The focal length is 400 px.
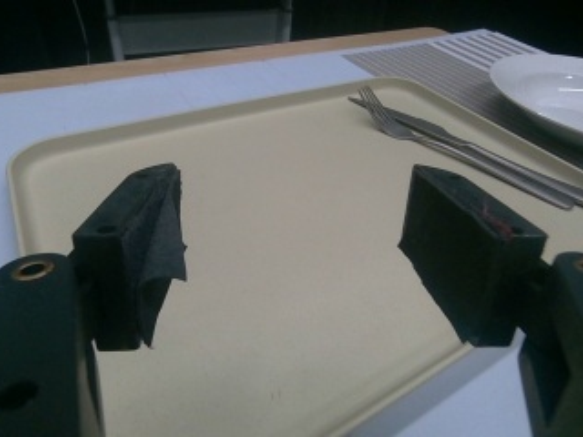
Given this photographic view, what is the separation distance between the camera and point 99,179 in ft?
0.875

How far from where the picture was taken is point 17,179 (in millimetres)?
250

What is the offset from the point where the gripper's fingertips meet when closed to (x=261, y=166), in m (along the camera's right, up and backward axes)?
(-0.023, 0.035, -0.191)

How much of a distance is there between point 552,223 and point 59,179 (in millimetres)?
344

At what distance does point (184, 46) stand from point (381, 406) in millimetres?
1778

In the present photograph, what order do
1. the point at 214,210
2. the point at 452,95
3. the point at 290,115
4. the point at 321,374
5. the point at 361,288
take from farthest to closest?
the point at 452,95
the point at 290,115
the point at 214,210
the point at 361,288
the point at 321,374

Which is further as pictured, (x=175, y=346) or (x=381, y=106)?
(x=381, y=106)

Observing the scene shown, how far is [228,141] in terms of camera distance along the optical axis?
0.321 m

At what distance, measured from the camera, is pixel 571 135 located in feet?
1.145

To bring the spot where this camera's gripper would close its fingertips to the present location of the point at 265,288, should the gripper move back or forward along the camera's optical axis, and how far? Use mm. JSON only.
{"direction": "forward", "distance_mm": 107}

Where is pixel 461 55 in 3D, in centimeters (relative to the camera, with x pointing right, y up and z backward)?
(22.8, 21.9, -53.9)

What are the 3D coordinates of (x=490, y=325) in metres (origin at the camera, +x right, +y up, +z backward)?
(0.041, -0.022, -0.082)

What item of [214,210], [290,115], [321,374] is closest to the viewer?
[321,374]

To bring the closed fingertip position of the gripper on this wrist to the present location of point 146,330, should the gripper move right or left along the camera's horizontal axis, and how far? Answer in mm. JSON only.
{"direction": "left", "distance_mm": 32}

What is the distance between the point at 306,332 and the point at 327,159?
0.518 feet

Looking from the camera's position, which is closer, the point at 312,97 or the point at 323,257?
the point at 323,257

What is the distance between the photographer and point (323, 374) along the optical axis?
0.600 ft

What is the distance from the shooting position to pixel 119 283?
0.076 m

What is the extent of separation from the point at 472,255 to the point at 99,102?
36.5 centimetres

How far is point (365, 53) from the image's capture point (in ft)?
1.695

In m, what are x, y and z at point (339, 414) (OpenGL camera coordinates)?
(0.021, -0.084, -0.171)

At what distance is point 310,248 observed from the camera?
0.790ft

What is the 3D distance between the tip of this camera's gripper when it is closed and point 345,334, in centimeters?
11.4

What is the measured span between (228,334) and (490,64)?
50.9cm

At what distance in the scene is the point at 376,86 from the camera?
1.387 ft

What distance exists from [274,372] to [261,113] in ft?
0.798

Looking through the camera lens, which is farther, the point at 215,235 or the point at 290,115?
the point at 290,115
